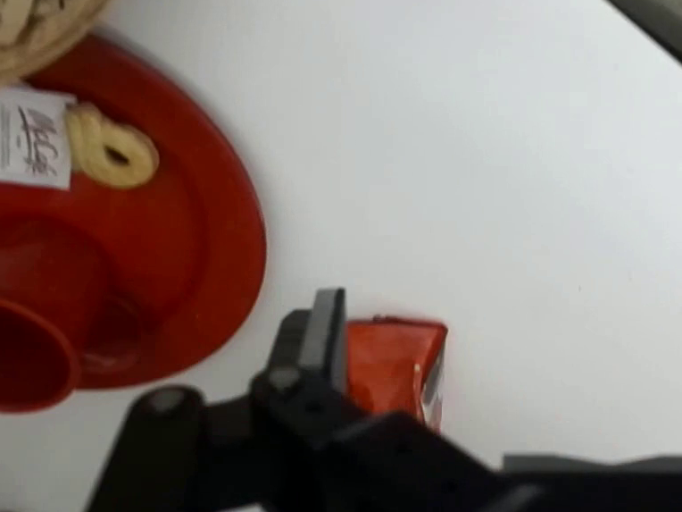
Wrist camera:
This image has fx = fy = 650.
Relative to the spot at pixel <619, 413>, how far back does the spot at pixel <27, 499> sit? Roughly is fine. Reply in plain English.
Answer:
Subtracting the depth of the spot at pixel <619, 413> from that of the spot at pixel <27, 499> gives 9 centimetres.
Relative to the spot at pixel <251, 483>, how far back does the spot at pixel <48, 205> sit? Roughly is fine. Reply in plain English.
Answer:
Subtracting the depth of the spot at pixel <251, 483> from that of the spot at pixel <48, 205> gives 28 centimetres.
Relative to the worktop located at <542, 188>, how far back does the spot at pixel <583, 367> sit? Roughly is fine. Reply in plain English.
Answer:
Subtracting the depth of the worktop located at <542, 188> from that of the spot at pixel <583, 367> gives 8 centimetres.
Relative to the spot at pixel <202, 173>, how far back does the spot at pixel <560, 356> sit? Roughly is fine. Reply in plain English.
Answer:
Subtracting the depth of the spot at pixel <202, 173> from that of the spot at pixel <560, 356> gives 7 centimetres.
